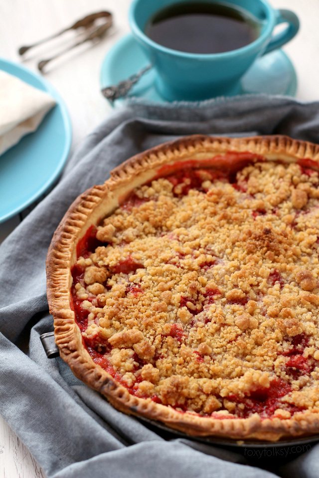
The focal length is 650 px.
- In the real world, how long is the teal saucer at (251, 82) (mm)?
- 155 millimetres
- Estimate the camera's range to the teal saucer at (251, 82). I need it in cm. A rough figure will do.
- 52 centimetres
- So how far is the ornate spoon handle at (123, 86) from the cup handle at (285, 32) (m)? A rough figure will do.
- 0.13 metres
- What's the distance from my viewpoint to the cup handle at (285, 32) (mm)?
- 496 millimetres
